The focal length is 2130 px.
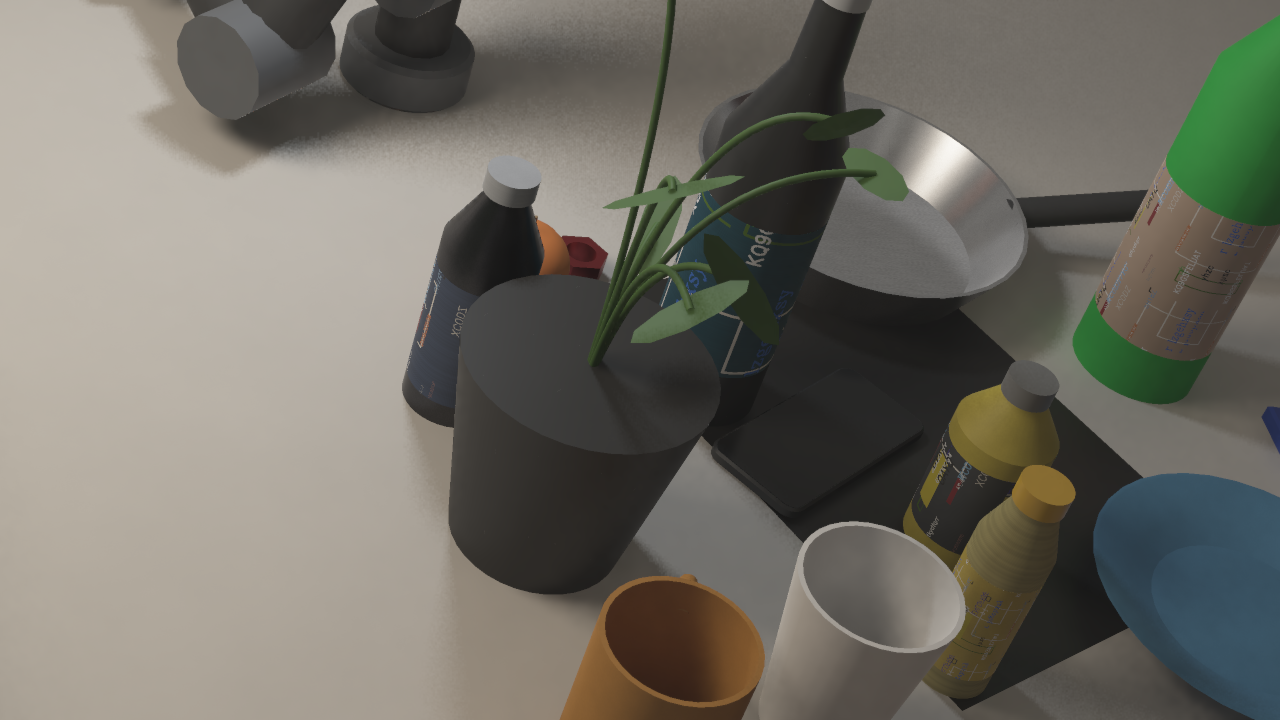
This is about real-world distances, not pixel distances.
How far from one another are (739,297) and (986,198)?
1.843 ft

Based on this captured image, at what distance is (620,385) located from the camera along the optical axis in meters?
1.104

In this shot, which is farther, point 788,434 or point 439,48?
point 439,48

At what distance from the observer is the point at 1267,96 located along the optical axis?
1303 mm

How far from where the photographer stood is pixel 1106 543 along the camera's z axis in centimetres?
128.7

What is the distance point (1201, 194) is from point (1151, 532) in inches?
8.55

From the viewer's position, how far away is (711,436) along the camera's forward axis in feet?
4.245

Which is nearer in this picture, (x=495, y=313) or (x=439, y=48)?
(x=495, y=313)

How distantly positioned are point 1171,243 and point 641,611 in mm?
520

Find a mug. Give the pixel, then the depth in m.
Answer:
(667, 655), 1.062 m

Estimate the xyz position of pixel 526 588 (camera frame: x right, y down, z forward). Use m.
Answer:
(-0.061, 0.123, 1.151)

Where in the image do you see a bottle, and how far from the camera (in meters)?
(468, 272), 1.168 meters

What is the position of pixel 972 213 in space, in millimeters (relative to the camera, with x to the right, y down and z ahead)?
(239, -105, 1533)

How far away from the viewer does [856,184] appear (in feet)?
5.079

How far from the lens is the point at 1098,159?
5.517 feet

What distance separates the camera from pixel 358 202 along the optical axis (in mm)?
1376

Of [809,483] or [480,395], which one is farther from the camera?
[809,483]

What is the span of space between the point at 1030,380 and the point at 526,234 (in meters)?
0.295

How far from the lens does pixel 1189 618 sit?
128.0cm
